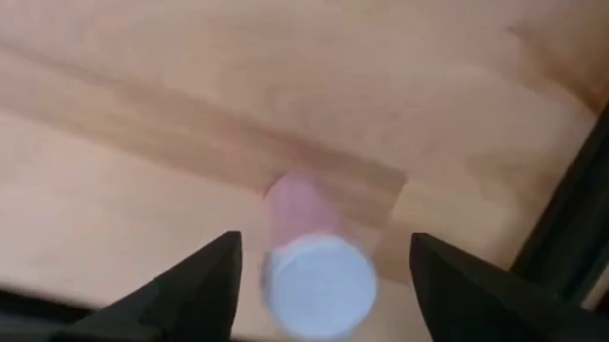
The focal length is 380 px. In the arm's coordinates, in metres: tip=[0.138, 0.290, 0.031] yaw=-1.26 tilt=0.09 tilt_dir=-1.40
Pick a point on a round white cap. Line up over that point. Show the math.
Round white cap: at (318, 281)
Spot straight below the gripper: (333, 245)
Gap right in the picture ≈ -0.007 m
Gap up in the picture ≈ 0.001 m
Picture right, in the arm's axes = (cos(yaw), sin(yaw)) = (cos(-1.26), sin(-1.26)) = (0.306, -0.952)
Picture up, in the arm's axes = (-sin(yaw), cos(yaw)) = (0.952, 0.306)
Move = gap right × picture right + gap up × picture up = -0.007 × (0.306, -0.952) + 0.001 × (0.952, 0.306) = (-0.001, 0.007) m
New position = tip + move = (0.138, 0.290) + (-0.001, 0.007) = (0.137, 0.297) m
Distance to move = √((-0.001)² + 0.007²) = 0.007 m
Lined up already (within 0.02 m)? 0.007 < 0.02, so yes
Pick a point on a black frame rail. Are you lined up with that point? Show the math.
Black frame rail: at (597, 205)
Spot straight below the gripper: (333, 245)
Gap right in the picture ≈ 0.114 m
Gap up in the picture ≈ -0.008 m (as if seen from straight overhead; perspective puts the point's pixel above the landing spot)
Picture right, in the arm's axes = (cos(yaw), sin(yaw)) = (cos(-1.26), sin(-1.26)) = (0.306, -0.952)
Picture up, in the arm's axes = (-sin(yaw), cos(yaw)) = (0.952, 0.306)
Move = gap right × picture right + gap up × picture up = 0.114 × (0.306, -0.952) + (-0.008) × (0.952, 0.306) = (0.027, -0.111) m
New position = tip + move = (0.138, 0.290) + (0.027, -0.111) = (0.165, 0.179) m
Distance to move = √(0.027² + (-0.111)²) = 0.114 m
Lined up (within 0.02 m)? 0.114 ≥ 0.02, so no
